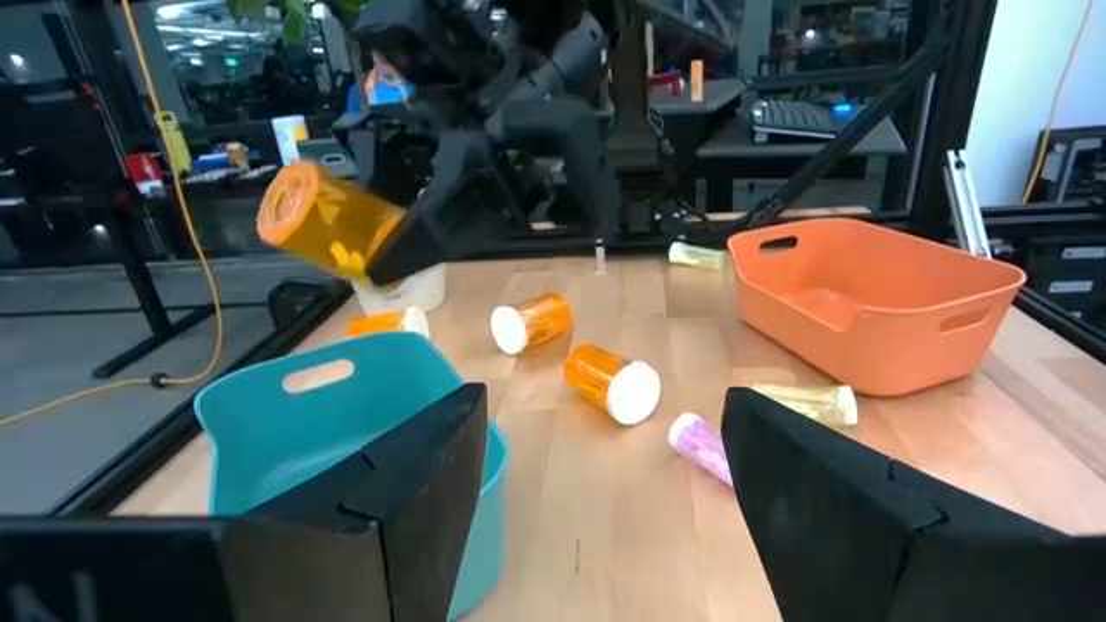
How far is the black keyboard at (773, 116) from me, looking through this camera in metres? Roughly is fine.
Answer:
1.16 meters, roughly.
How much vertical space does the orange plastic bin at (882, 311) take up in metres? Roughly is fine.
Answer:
It stands 0.08 meters high.
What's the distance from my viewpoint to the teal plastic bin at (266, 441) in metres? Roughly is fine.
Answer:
The camera is 0.39 meters from the teal plastic bin at (266, 441).
